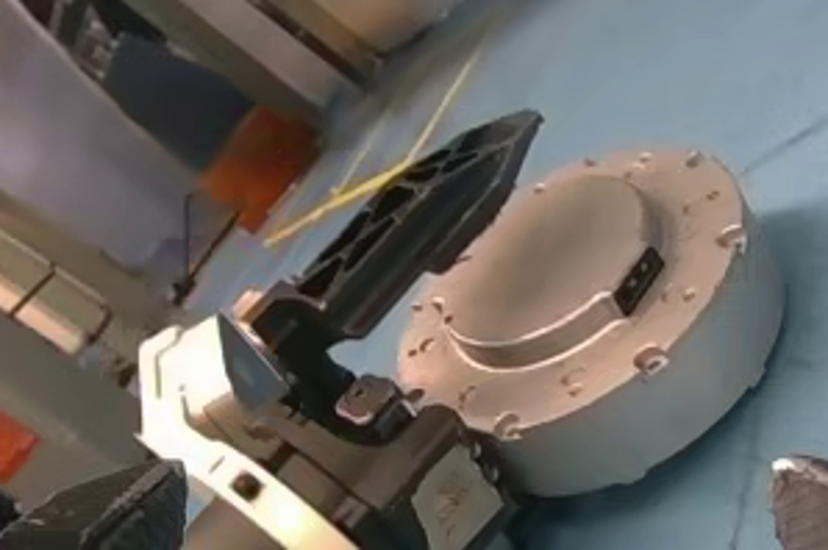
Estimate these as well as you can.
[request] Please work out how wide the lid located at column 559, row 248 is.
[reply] 8.3 centimeters.
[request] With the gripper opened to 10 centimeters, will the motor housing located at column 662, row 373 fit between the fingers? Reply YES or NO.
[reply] YES.
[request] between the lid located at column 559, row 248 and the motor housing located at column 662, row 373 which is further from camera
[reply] The lid.
